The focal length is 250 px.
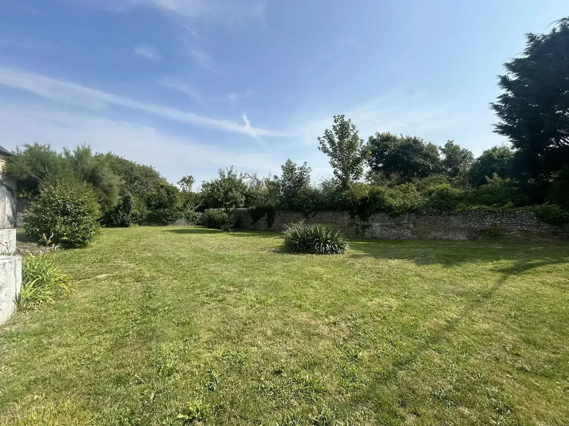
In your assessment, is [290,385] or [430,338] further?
[430,338]

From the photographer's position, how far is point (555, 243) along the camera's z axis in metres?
9.91

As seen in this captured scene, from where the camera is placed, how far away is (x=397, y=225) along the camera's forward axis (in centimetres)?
1498

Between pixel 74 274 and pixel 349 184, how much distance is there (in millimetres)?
16381

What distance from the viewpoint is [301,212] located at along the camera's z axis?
19.7 m

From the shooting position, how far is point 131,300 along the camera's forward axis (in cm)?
414

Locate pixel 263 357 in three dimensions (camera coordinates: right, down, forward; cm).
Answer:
(-22, 149, 257)

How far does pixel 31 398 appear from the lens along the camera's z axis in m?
1.98

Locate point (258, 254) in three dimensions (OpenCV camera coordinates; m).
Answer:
(-0.87, 1.40, 8.39)

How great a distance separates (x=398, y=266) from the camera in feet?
21.1

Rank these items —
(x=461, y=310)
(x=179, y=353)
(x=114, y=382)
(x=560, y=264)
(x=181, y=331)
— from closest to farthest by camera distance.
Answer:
(x=114, y=382) < (x=179, y=353) < (x=181, y=331) < (x=461, y=310) < (x=560, y=264)

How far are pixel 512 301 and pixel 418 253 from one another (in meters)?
4.52

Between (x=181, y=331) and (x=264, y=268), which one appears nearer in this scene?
(x=181, y=331)

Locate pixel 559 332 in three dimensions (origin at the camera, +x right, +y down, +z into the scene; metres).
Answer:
(3.26, 1.42, 2.93)

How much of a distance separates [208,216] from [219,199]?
4.66m

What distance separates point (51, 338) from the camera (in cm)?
288

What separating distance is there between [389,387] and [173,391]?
182cm

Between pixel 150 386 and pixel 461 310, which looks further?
pixel 461 310

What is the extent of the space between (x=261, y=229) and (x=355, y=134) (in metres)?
10.8

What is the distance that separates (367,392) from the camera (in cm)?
206

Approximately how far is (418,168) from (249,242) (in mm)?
20156

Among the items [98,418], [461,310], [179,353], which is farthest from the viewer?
[461,310]

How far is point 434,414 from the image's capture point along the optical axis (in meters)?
1.82
